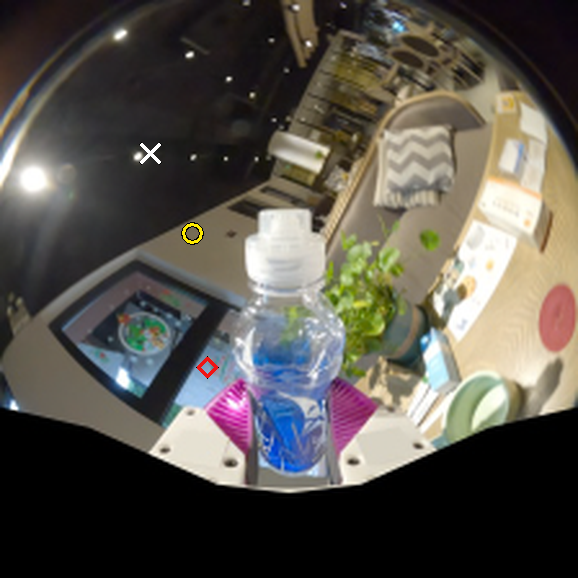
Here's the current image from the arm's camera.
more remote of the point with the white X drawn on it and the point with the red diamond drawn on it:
point with the white X drawn on it
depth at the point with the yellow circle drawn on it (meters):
2.5
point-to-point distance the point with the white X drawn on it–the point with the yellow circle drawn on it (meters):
1.1
